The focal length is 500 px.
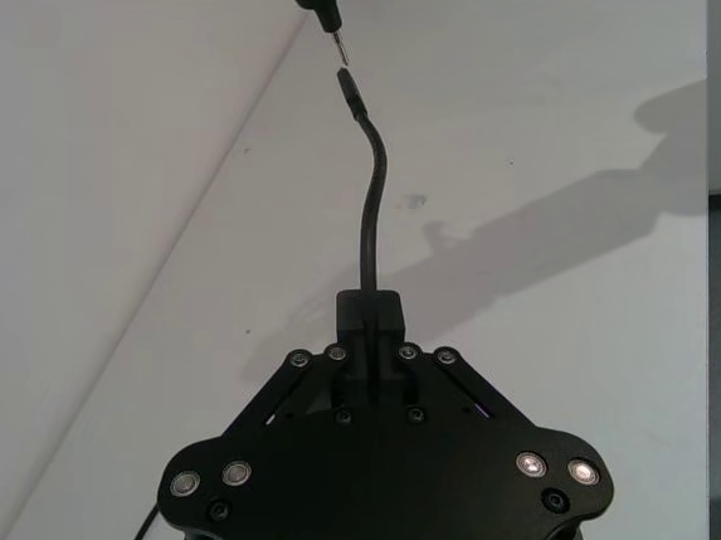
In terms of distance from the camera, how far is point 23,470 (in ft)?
1.498

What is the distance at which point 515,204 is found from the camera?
0.430 meters

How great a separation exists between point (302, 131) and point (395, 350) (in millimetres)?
541

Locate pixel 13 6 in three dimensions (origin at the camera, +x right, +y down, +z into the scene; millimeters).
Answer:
(-341, -258, 477)

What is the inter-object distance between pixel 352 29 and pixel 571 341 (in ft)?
2.025

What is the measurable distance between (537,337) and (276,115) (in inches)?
19.99

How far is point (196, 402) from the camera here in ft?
1.471

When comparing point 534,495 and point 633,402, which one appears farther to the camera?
point 633,402

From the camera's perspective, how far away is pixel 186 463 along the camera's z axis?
4.52 inches

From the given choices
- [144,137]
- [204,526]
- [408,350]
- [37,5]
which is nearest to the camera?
[204,526]

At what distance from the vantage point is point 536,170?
1.456 ft

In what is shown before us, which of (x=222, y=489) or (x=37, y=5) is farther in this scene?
(x=37, y=5)

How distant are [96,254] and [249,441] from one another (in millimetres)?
503

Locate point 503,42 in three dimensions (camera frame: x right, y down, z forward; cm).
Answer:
(16.9, -26.8, 58.3)

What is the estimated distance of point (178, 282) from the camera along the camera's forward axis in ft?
1.851

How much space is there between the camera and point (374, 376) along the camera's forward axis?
154 millimetres

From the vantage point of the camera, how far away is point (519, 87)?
52.2 centimetres

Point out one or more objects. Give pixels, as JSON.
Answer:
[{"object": "cable", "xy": [371, 205]}]
